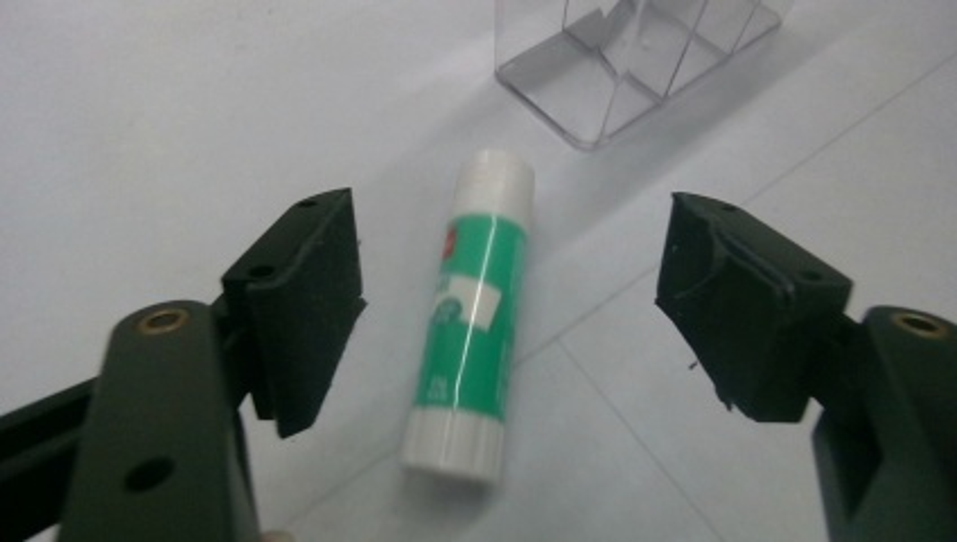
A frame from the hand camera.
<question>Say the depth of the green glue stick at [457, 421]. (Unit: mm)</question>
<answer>116 mm, roughly.</answer>
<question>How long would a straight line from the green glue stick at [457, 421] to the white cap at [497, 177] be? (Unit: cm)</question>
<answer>My estimate is 7.2 cm.</answer>
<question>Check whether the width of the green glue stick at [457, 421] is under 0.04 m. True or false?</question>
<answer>true</answer>
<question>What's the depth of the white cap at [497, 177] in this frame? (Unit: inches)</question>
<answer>Its depth is about 5.8 in.</answer>
